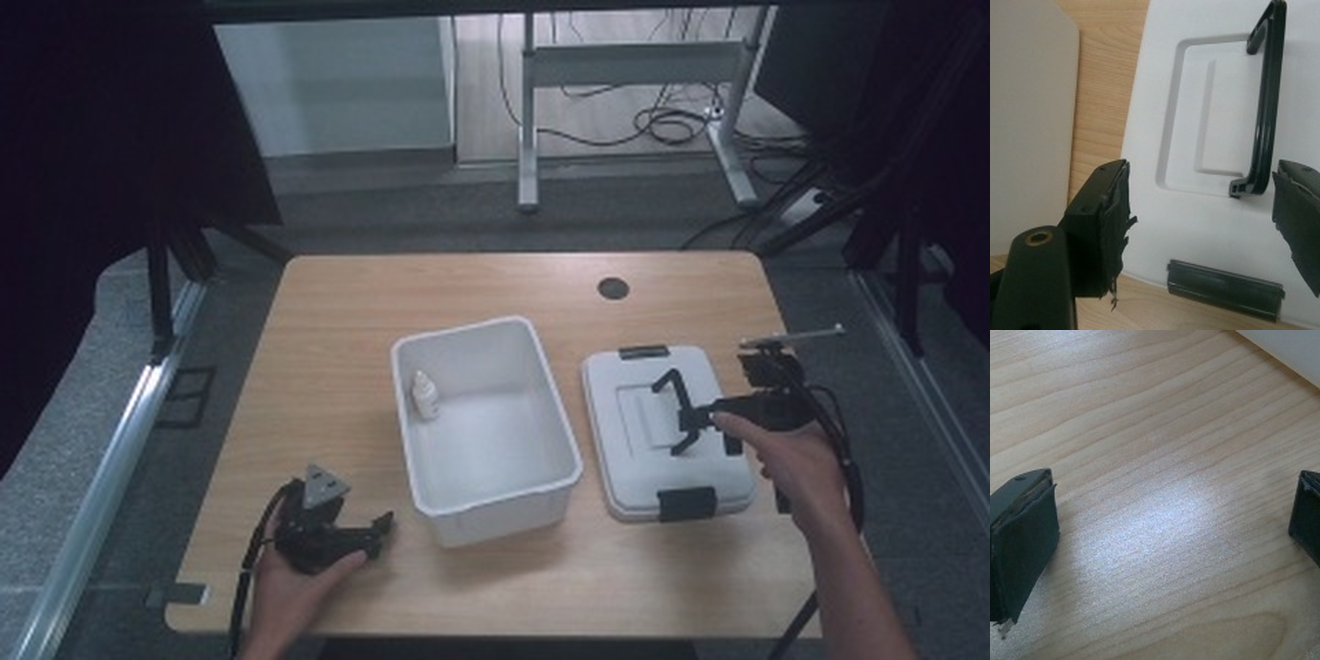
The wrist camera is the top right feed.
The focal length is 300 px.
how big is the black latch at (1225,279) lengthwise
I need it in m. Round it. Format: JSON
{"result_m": 0.07}
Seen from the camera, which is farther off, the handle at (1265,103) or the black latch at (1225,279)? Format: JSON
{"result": "black latch"}
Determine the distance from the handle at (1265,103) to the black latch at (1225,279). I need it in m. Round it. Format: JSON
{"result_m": 0.10}
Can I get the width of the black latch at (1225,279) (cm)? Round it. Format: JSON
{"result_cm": 2}
